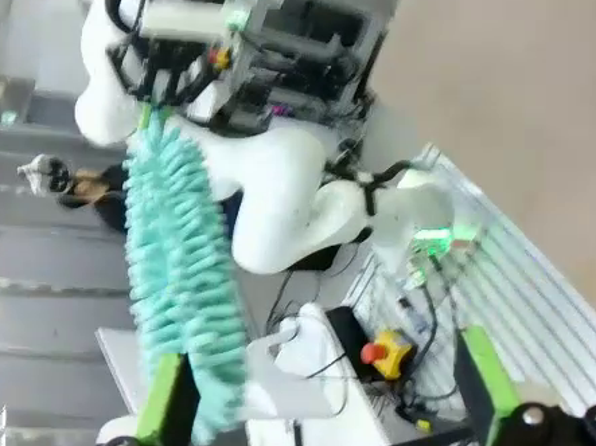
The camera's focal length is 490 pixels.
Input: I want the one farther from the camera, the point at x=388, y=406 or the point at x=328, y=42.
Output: the point at x=328, y=42
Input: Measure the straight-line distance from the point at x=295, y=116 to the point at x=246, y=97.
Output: 0.25 m
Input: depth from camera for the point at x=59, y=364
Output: 2.82 m
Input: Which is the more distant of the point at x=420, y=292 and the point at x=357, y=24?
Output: the point at x=357, y=24
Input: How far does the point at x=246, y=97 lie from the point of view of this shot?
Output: 2.20 m
